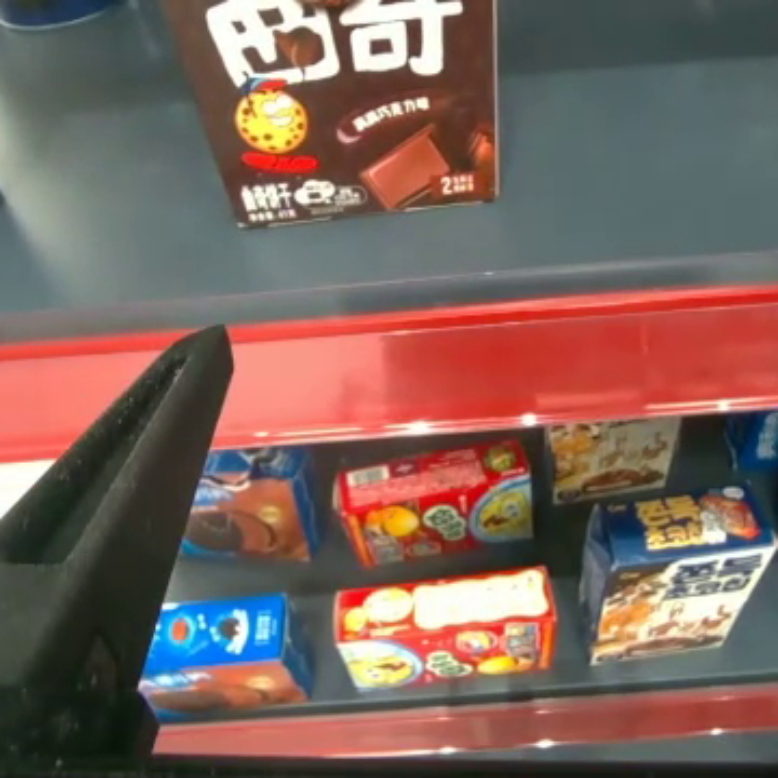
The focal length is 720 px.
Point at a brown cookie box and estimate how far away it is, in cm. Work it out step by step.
Location: (333, 109)
Opposite edges: (201, 114), (497, 110)
Apparent size = sqrt((497 - 201)**2 + (114 - 110)**2) = 296 px
True size ~ 9.2 cm
Distance from the camera = focal length * true size / apparent size = 720 * 9.2 / 296 = 22.4 cm
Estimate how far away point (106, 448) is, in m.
0.094
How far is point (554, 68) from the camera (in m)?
0.318
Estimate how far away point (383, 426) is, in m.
0.237
